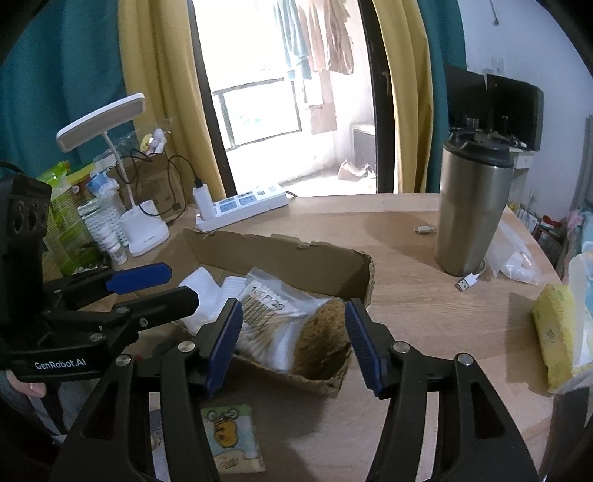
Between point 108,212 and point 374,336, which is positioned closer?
point 374,336

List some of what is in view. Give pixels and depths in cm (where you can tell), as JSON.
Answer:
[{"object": "brown plush toy", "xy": [322, 337], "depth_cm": 15.6}, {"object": "steel tumbler", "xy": [471, 208], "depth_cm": 18.0}, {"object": "shallow cardboard box", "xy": [282, 256], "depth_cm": 25.3}, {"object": "yellow packet", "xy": [556, 334]}, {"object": "white power strip", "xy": [241, 208], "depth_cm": 43.1}, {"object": "cartoon card", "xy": [232, 438]}]

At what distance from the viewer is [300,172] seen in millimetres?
2459

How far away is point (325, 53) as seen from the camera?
3.874 ft

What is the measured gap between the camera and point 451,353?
0.17 metres

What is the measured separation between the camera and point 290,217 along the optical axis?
1.392 feet

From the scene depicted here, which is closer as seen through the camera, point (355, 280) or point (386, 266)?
point (355, 280)

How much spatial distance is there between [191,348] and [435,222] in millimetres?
385

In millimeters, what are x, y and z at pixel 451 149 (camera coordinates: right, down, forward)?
(157, -91, 172)

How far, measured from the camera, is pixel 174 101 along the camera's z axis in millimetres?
460

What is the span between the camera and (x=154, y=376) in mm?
60

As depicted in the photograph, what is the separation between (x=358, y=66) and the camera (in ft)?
3.69

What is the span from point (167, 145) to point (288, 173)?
200.5cm

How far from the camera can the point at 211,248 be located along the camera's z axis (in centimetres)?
30.3

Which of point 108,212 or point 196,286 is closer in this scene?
point 196,286

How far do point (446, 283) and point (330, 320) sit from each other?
0.588ft

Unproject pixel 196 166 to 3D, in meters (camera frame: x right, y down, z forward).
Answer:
(-0.264, -0.208, 0.560)

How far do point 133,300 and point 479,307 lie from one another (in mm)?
322
